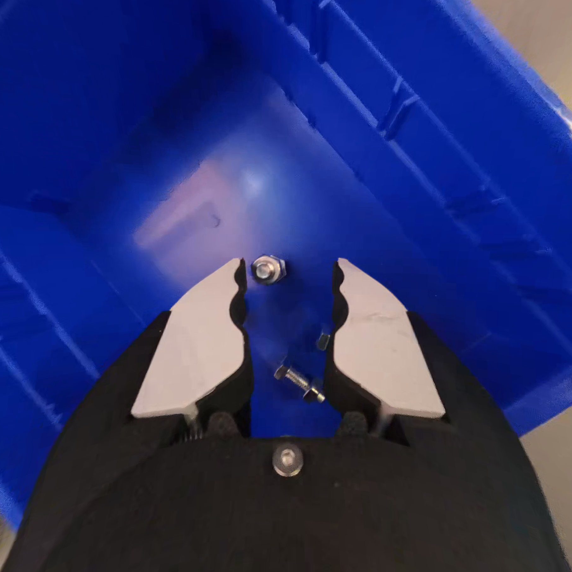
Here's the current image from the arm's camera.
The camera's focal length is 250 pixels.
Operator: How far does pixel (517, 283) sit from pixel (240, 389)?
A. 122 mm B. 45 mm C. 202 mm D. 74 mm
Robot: A. 122 mm
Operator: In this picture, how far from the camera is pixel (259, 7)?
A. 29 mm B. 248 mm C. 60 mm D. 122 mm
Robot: D. 122 mm
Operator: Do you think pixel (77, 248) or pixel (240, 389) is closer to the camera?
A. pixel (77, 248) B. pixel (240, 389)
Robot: B. pixel (240, 389)
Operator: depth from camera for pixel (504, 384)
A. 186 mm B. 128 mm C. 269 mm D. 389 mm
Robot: B. 128 mm
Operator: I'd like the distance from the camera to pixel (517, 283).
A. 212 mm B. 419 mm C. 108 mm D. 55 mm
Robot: C. 108 mm
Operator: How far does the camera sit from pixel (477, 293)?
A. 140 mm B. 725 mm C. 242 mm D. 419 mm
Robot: A. 140 mm
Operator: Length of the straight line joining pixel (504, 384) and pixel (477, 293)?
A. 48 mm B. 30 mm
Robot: A. 48 mm
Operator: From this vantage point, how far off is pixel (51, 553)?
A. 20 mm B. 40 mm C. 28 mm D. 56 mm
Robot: B. 40 mm
